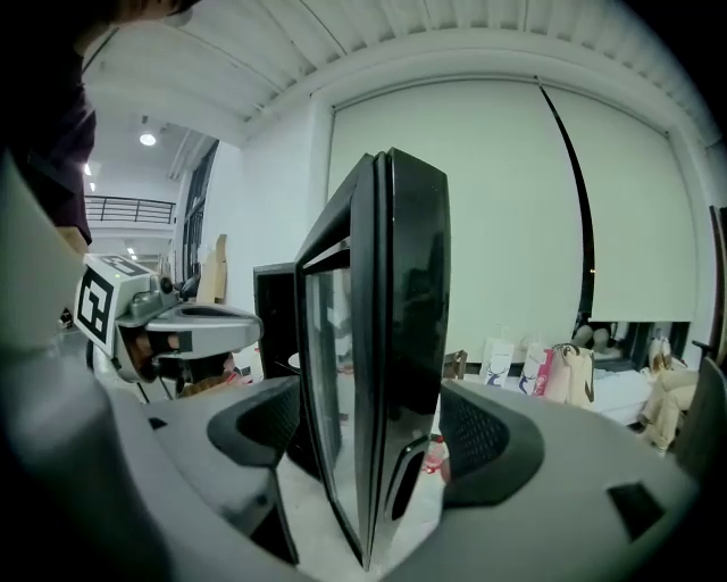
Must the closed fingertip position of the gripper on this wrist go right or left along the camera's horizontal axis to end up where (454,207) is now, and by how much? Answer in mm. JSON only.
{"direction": "right", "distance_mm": 528}

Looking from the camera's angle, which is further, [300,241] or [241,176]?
[241,176]

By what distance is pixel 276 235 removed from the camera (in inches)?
49.37

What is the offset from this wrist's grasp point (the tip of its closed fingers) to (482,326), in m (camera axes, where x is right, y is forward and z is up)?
(0.694, 0.794, -0.159)

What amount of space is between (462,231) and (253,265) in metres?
1.697

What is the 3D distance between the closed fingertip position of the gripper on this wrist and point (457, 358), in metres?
0.946

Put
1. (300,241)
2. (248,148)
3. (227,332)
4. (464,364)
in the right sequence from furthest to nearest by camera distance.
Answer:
1. (248,148)
2. (300,241)
3. (464,364)
4. (227,332)

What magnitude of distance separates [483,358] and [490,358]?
0.278 feet

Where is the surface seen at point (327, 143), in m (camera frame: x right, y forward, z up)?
(-0.328, 1.160, 1.239)

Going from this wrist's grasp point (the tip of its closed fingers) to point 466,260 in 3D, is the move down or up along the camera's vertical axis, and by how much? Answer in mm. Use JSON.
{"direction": "up", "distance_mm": 229}

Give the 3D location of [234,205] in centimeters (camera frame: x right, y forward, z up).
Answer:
(-152.0, 156.2, 99.1)

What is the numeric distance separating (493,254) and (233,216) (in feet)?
8.026

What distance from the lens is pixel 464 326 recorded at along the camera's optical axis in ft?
3.096

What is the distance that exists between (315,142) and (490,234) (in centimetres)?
138.8

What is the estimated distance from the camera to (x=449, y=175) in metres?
0.877

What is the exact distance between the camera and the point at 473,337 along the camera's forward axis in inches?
36.40

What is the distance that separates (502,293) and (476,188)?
64.1 centimetres

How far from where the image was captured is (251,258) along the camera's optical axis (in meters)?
1.431

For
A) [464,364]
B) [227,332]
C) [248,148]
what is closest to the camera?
[227,332]

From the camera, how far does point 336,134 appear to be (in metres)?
1.144

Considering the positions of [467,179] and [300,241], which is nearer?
[467,179]

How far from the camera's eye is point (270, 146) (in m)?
1.250

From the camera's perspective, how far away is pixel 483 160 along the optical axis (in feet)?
2.552

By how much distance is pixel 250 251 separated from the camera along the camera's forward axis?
1434mm

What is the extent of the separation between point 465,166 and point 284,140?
1.515 m

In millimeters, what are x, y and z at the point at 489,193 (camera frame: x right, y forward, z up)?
(716, 801, 572)

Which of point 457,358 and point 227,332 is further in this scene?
point 457,358
